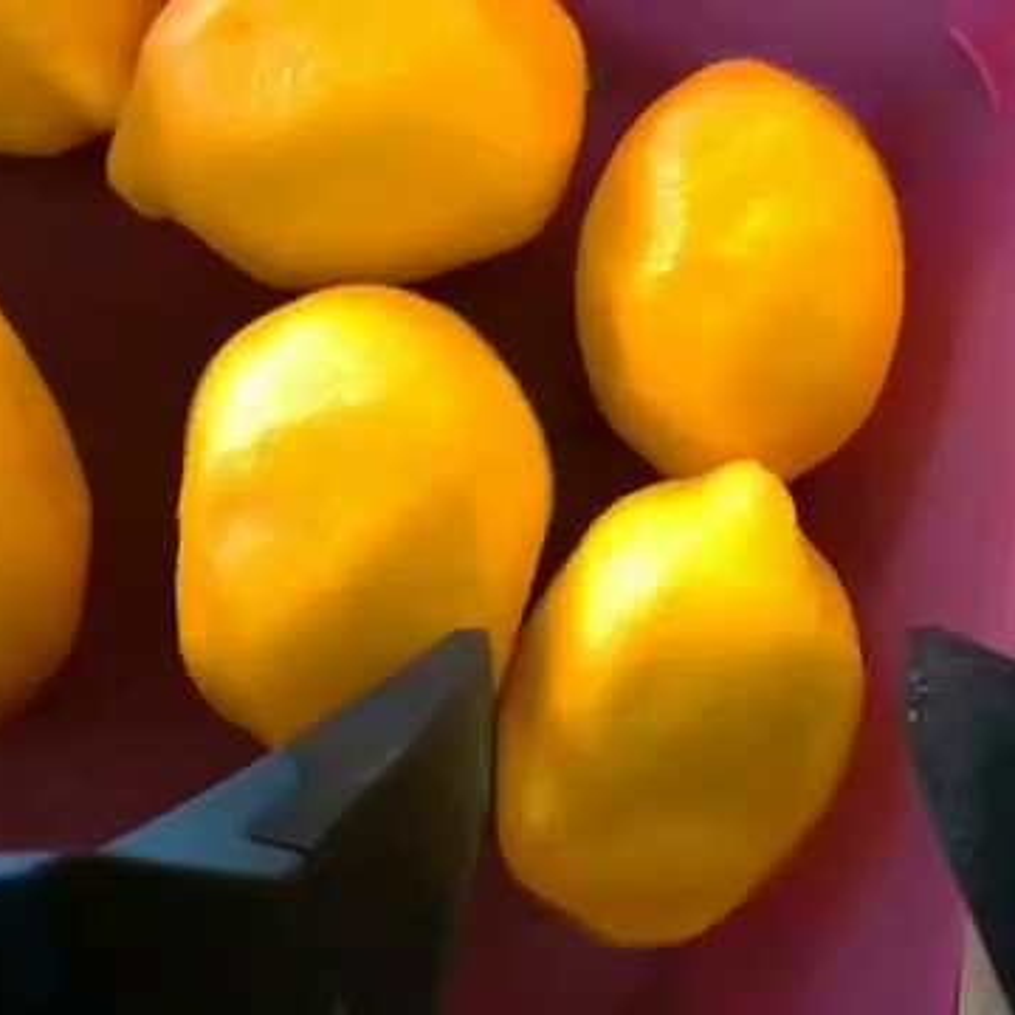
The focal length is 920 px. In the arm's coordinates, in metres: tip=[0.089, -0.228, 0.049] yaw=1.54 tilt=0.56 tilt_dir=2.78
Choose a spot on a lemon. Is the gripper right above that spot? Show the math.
Lemon: pixel (680, 703)
Going straight down, the gripper lands at: (708, 667)
Offset right in the picture ≈ -0.003 m
Offset up in the picture ≈ -0.004 m
Picture right, in the arm's axes = (cos(yaw), sin(yaw)) = (cos(1.54), sin(1.54)) = (0.031, 1.000)
Picture up, in the arm's axes = (-sin(yaw), cos(yaw)) = (-1.000, 0.031)
Move = offset right × picture right + offset up × picture up = -0.003 × (0.031, 1.000) + (-0.004) × (-1.000, 0.031) = (0.004, -0.003) m
Goal = tip + move = (0.089, -0.228) + (0.004, -0.003) = (0.093, -0.231) m
Distance to move = √(0.004² + (-0.003)²) = 0.005 m
Lined up (within 0.02 m)? 0.005 < 0.02, so yes
